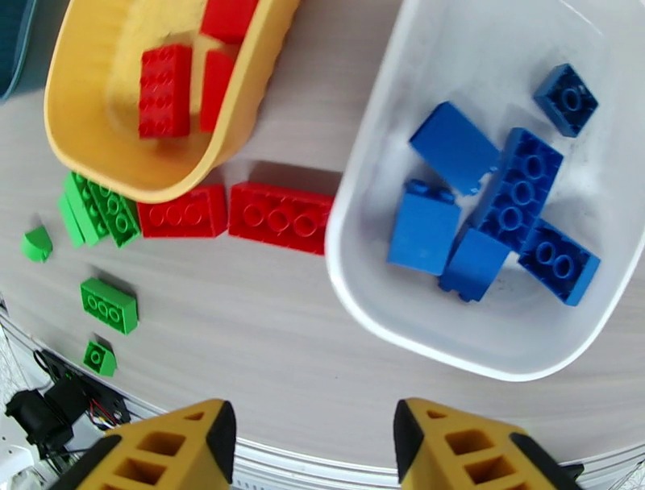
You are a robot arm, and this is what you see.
To reach the yellow tray at (95,72), the white container at (482,55) would have to move horizontally in the image, toward the left.
Gripper direction (vertical, image) to get closer to the white container at (482,55): up.
